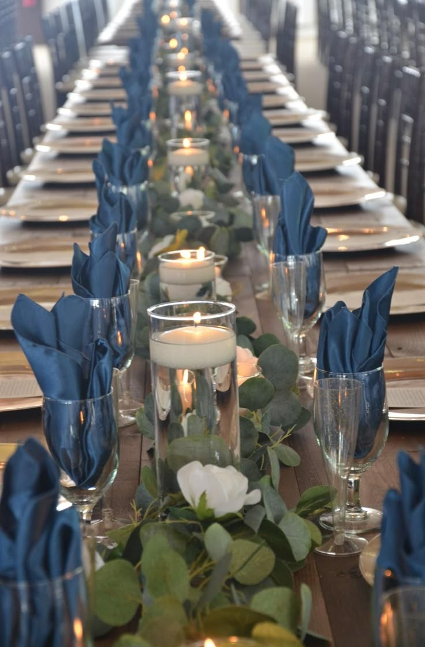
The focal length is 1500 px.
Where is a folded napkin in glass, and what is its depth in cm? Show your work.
Location: (361, 351)
Endpoints: (360, 457), (375, 278)
Apparent size = √((375 − 360)² + (457 − 278)²) = 180 px
Real size ≈ 18.4 cm
Distance = focal length × real size / apparent size = 1500 × 18.4 / 180 = 153.3 cm
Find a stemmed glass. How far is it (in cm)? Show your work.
Location: (338, 451)
Endpoints: (335, 378), (342, 554)
Apparent size = √((342 − 335)² + (554 − 378)²) = 176 px
Real size ≈ 16.9 cm
Distance = focal length × real size / apparent size = 1500 × 16.9 / 176 = 144.0 cm
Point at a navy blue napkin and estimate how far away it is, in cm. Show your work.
Location: (69, 381)
Endpoints: (53, 307), (94, 483)
Apparent size = √((94 − 53)² + (483 − 307)²) = 181 px
Real size ≈ 17.2 cm
Distance = focal length × real size / apparent size = 1500 × 17.2 / 181 = 142.5 cm
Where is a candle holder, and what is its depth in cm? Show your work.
Location: (208, 380)
Endpoints: (177, 491), (194, 300)
Apparent size = √((194 − 177)² + (491 − 300)²) = 192 px
Real size ≈ 18.5 cm
Distance = focal length × real size / apparent size = 1500 × 18.5 / 192 = 144.5 cm
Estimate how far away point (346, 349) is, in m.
1.534
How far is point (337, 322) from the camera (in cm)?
156.8
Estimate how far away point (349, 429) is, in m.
1.437
